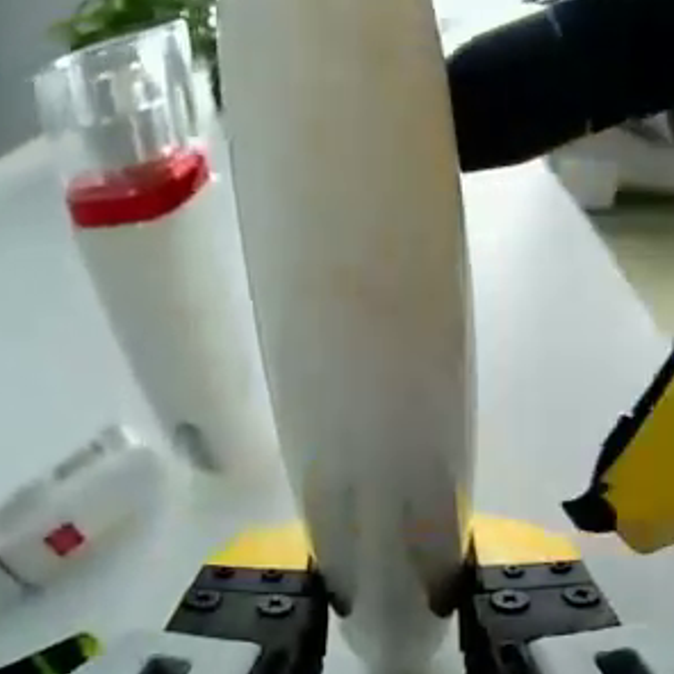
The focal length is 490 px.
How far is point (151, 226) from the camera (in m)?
0.114
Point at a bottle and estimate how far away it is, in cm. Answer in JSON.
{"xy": [151, 210], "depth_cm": 11.3}
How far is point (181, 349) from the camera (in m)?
0.137
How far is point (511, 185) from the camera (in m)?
0.429
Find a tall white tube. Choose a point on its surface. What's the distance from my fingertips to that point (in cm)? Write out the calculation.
Where the fingertips would meet: pixel (361, 501), depth ≈ 12.4 cm
Tall white tube: pixel (338, 112), depth ≈ 4.5 cm
Ahead = object depth − fingertip depth = 4.5 − 12.4 = -7.9 cm
Right of the fingertips ≈ -0.1 cm
Down from the fingertips ≈ -7.1 cm
Straight-line distance = √(ahead² + right² + down²) = √((-7.9)² + (-0.1)² + (-7.1)²) = 10.6 cm
